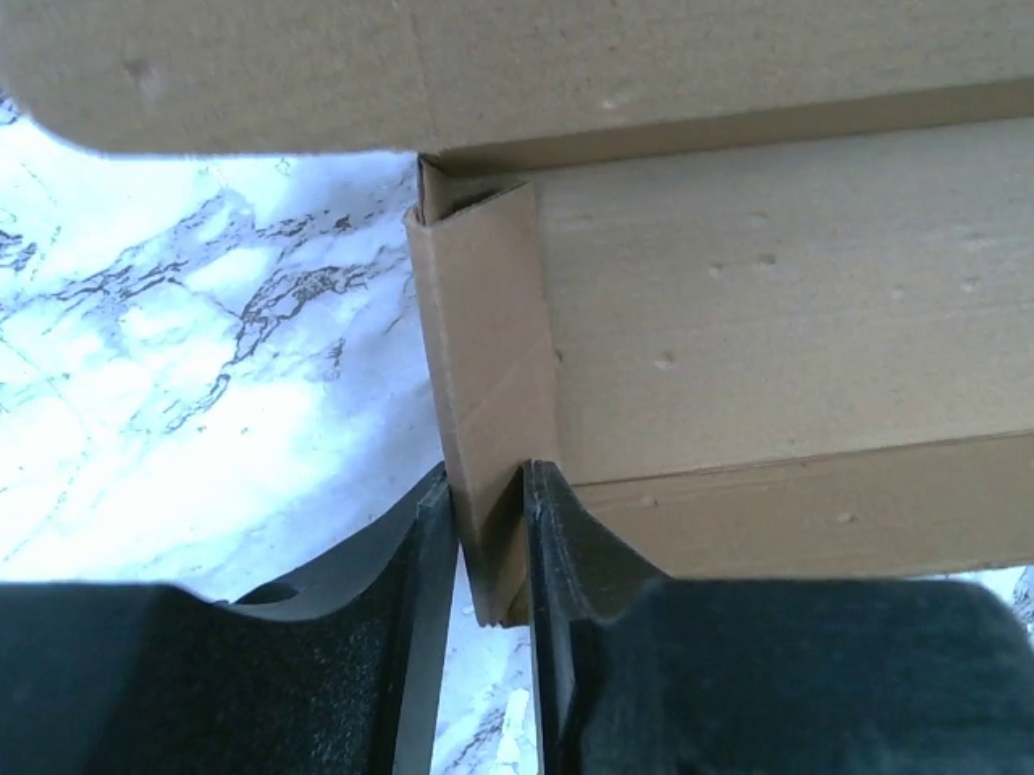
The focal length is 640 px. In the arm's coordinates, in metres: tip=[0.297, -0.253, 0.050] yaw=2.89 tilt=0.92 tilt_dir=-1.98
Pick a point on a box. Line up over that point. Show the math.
Box: at (719, 233)
Spot straight below the gripper: (492, 474)
Offset right in the image ≈ 0.066 m
Offset up in the image ≈ 0.064 m
Image right, in the arm's axes = (cos(yaw), sin(yaw)) = (cos(2.89), sin(2.89)) = (-0.969, 0.249)
Image up, in the arm's axes = (-sin(yaw), cos(yaw)) = (-0.249, -0.969)
Move = offset right × image right + offset up × image up = 0.066 × (-0.969, 0.249) + 0.064 × (-0.249, -0.969) = (-0.080, -0.046) m
Target = tip + move = (0.297, -0.253) + (-0.080, -0.046) = (0.217, -0.299) m
Distance to move = √((-0.080)² + (-0.046)²) = 0.092 m
Lined up already (within 0.02 m)? 0.092 ≥ 0.02, so no
